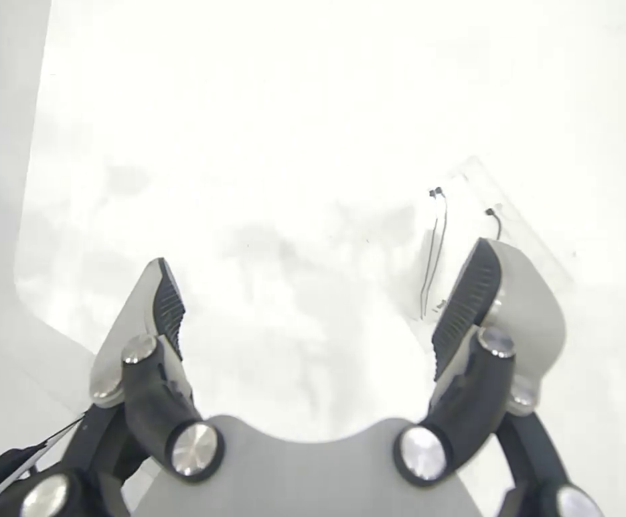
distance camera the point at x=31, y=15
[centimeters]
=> 118.2 centimetres
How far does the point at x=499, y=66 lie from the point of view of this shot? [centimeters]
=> 19.6 centimetres
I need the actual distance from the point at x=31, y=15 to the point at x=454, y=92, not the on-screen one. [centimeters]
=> 185.3 centimetres
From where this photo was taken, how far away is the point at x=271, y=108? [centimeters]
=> 25.0 centimetres
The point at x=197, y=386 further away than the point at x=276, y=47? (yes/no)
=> yes
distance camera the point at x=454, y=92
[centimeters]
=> 20.6 centimetres
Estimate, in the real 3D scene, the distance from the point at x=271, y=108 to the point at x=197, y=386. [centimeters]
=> 28.3 centimetres
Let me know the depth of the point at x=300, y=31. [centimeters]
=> 23.2 centimetres
